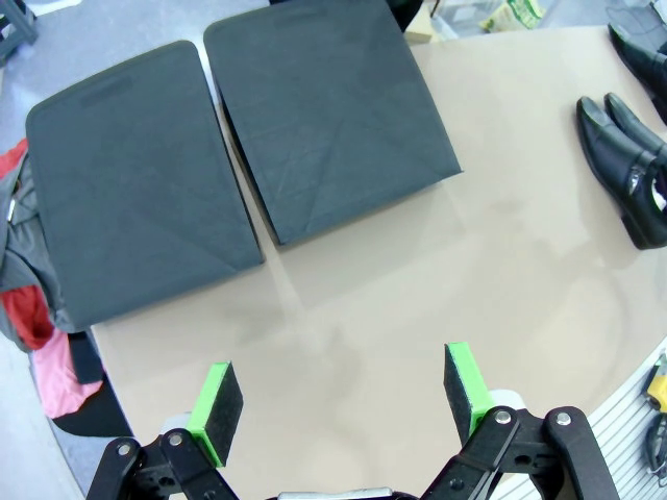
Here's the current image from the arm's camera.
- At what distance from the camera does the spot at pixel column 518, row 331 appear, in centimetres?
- 43 centimetres.
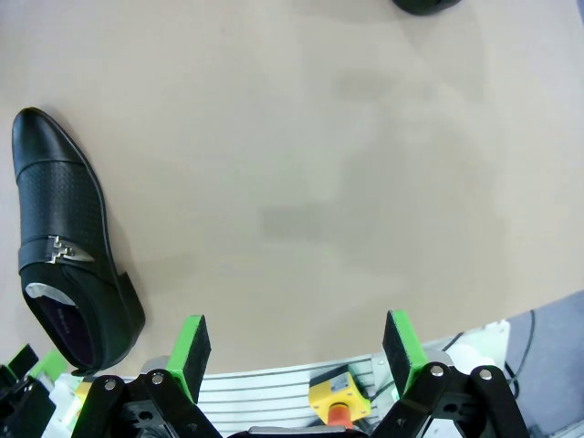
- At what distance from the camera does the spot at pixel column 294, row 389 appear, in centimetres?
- 52 centimetres.
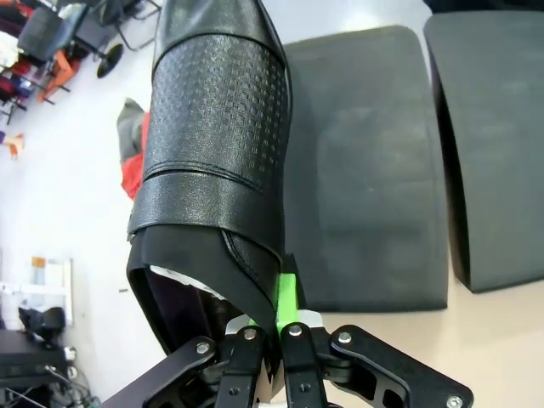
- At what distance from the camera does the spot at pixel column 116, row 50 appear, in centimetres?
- 228 centimetres.
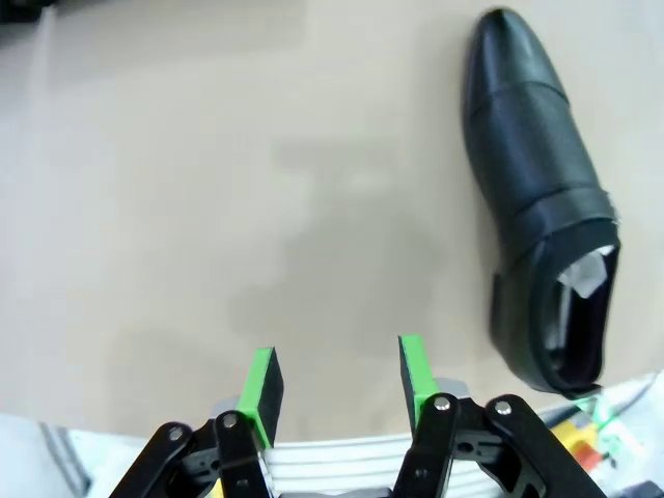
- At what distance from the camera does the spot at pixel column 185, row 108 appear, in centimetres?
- 24 centimetres.
